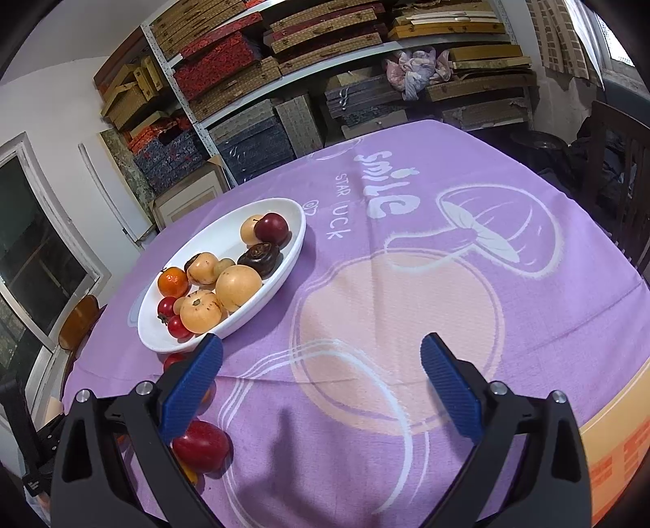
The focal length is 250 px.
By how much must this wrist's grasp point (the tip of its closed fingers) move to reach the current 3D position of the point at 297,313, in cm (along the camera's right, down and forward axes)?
(-2.1, 0.3, 8.3)

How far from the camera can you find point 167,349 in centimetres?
18.7

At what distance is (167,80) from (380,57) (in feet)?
3.899

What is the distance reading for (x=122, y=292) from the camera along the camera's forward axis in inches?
19.97

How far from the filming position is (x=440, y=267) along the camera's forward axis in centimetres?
18.7

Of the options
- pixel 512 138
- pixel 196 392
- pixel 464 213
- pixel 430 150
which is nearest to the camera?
pixel 196 392

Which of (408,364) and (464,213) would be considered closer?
(408,364)

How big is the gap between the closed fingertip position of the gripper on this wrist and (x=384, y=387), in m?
0.053

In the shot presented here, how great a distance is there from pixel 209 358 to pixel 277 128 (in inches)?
52.63

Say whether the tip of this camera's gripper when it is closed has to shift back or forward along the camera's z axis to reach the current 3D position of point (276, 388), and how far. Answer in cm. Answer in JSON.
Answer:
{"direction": "forward", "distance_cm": 3.6}

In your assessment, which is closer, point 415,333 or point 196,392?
point 196,392

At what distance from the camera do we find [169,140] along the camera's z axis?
130.0 cm

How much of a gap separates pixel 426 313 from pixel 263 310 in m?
0.146

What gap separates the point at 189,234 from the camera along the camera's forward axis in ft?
1.767

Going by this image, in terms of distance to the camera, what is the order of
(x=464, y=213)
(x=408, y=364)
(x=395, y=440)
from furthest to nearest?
(x=464, y=213), (x=408, y=364), (x=395, y=440)

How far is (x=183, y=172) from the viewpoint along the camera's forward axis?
4.455 feet

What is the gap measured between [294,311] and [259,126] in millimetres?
1263

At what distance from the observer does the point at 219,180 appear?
1.256 metres

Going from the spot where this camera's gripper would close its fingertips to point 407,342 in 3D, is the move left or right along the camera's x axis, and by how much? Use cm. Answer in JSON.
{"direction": "right", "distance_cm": 5.6}

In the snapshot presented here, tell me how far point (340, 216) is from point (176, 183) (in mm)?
1551

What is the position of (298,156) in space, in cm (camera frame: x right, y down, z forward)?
(-12.3, -61.1, 127.9)

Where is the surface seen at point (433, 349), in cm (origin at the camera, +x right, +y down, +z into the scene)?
(4.9, 3.5, 9.7)

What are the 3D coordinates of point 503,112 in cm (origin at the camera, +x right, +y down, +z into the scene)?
(94.8, -80.4, 84.3)

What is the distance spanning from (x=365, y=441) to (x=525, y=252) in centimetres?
18.8

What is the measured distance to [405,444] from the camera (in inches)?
4.15

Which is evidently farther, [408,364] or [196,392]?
[408,364]

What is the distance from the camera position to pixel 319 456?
117 millimetres
